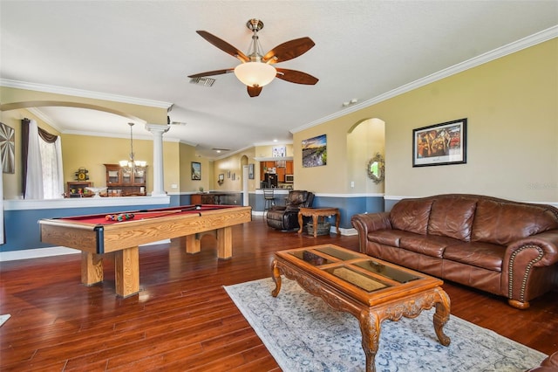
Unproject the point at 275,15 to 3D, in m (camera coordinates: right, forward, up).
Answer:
(-0.04, 2.29, 1.65)

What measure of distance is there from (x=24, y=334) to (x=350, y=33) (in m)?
4.03

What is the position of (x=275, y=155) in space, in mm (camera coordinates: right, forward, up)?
(-120, 9281, 1182)

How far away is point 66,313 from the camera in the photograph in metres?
2.18

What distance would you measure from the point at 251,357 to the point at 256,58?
8.66ft

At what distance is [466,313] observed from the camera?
6.94 feet

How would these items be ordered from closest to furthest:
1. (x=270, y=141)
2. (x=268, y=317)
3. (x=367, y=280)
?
(x=367, y=280) → (x=268, y=317) → (x=270, y=141)

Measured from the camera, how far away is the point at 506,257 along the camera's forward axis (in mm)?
2240

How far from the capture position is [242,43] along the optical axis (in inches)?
109

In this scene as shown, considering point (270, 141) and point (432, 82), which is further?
point (270, 141)

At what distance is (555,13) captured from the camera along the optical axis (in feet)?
7.67

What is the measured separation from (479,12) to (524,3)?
35 centimetres

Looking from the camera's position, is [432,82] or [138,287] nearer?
[138,287]

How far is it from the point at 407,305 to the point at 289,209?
4.69 meters

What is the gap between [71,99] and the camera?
399cm

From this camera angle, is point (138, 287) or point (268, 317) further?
point (138, 287)

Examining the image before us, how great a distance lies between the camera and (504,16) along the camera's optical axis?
237 cm

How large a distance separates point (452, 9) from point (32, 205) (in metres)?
6.25

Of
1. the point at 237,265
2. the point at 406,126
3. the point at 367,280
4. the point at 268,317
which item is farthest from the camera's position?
the point at 406,126

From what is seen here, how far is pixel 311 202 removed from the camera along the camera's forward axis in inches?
249

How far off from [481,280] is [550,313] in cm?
50

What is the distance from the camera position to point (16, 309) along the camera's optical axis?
2.24 metres

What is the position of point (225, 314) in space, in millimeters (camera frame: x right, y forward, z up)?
(-485, 2135, -1162)
